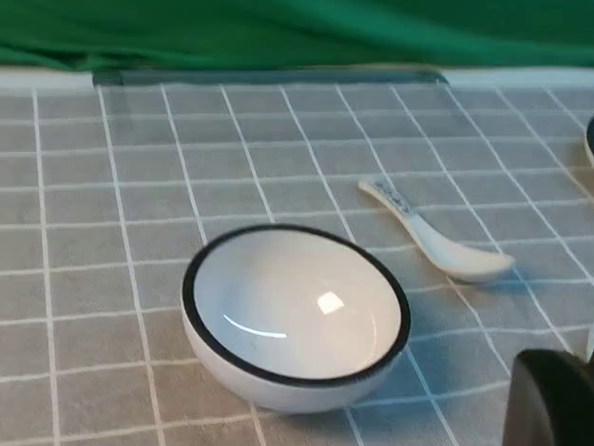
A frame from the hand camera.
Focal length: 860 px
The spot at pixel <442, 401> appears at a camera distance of 46.0 centimetres.
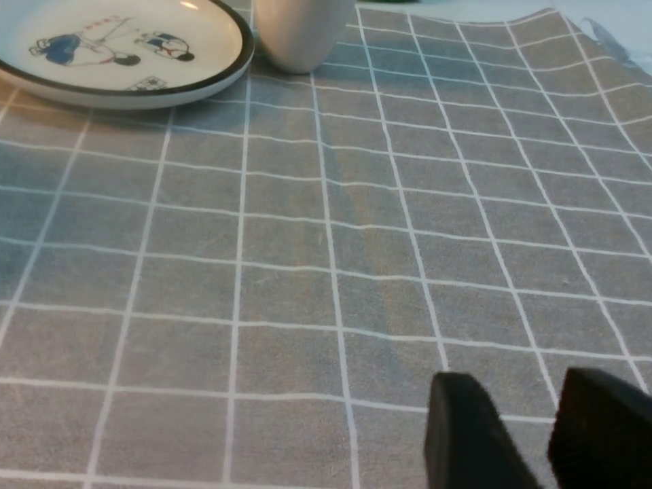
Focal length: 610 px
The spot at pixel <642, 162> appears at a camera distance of 45.2 centimetres.
